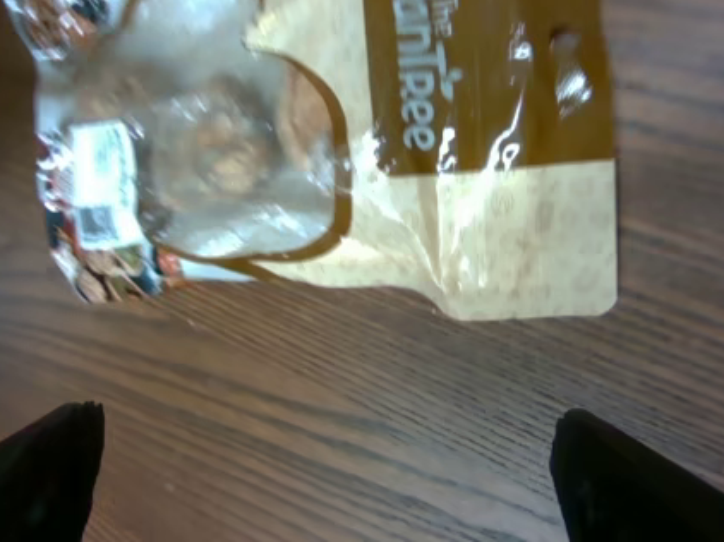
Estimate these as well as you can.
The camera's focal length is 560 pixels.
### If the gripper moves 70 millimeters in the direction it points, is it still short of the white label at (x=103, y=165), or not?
yes

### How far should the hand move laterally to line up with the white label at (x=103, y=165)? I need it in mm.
left 90

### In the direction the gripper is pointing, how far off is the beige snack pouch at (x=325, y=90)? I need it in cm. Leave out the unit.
10.6

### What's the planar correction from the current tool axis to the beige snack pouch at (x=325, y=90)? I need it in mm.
left 2 / up 39

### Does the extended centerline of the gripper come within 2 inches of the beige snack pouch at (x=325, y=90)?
yes

